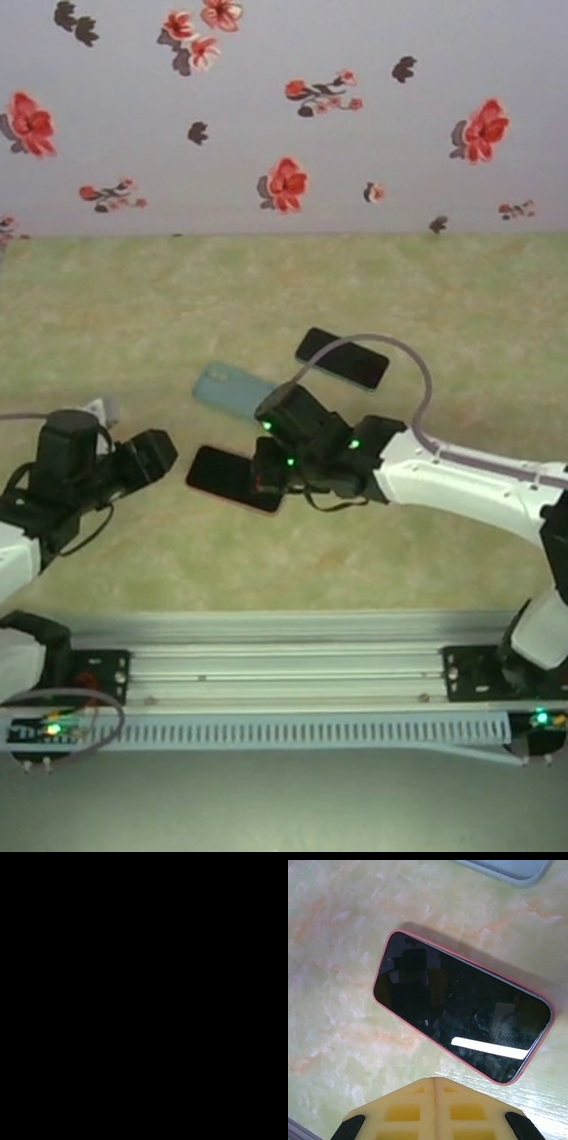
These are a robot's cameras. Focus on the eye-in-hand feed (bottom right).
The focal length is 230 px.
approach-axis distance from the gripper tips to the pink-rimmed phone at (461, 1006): 0.093 m.
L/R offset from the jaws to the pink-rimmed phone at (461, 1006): 0.023 m to the right.
